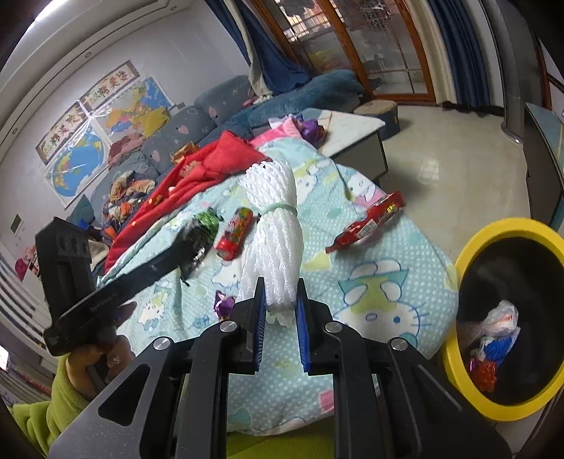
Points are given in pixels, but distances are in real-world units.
What's the length of the vector from pixel (209, 296) to pixel (258, 83)?
Approximately 2585 mm.

Let me know the depth of pixel (432, 356).
Approximately 145 mm.

Tell me: pixel (336, 250) or pixel (258, 83), which is nearer the camera?
Pixel (336, 250).

How far is pixel (158, 116) beyond pixel (209, 296) as seen from the camera?
Approximately 1950 mm.

How much more distant from the viewpoint is pixel (329, 409) than pixel (253, 338)?
Approximately 69 mm.

Based on this photo, what's the distance between pixel (158, 116) and pixel (336, 250)?
Approximately 3048 mm.

Calculate the distance from pixel (432, 356) to pixel (329, 409).
Approximately 110 mm.

